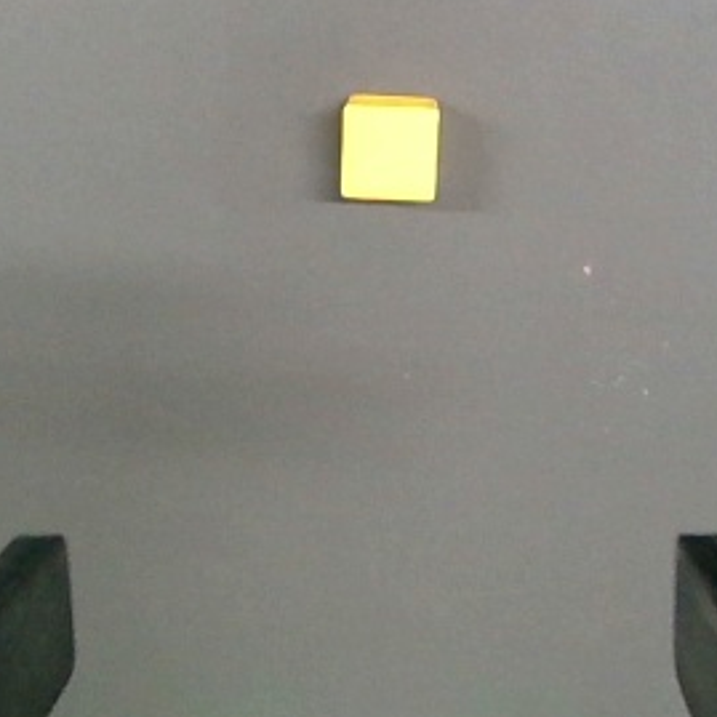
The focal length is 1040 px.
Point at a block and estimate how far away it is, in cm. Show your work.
Location: (387, 150)
Endpoints: (387, 200), (391, 94)
Size in pixels = sqrt((391 - 387)^2 + (200 - 94)^2) = 106 px
Real size: about 5.7 cm
Distance = focal length * real size / size in pixels = 1040 * 5.7 / 106 = 55.9 cm
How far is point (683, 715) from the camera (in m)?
0.671
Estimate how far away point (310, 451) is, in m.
0.635
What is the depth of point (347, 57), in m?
0.586
